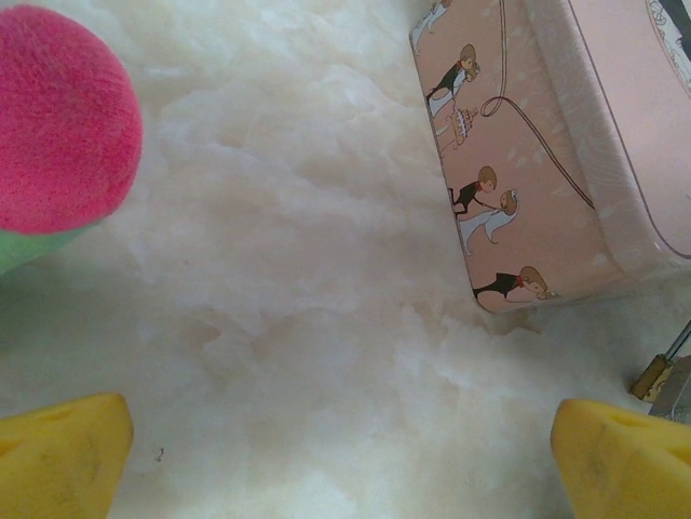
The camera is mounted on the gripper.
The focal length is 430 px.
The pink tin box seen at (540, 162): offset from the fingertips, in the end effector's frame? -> right by 8.0 centimeters, up by 3.3 centimeters and forward by 10.3 centimeters
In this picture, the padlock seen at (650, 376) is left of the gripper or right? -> right
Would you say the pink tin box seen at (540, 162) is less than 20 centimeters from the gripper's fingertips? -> yes
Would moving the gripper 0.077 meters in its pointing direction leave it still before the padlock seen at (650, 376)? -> yes
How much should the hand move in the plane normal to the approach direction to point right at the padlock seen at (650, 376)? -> right by 16.6 centimeters and down by 8.2 centimeters
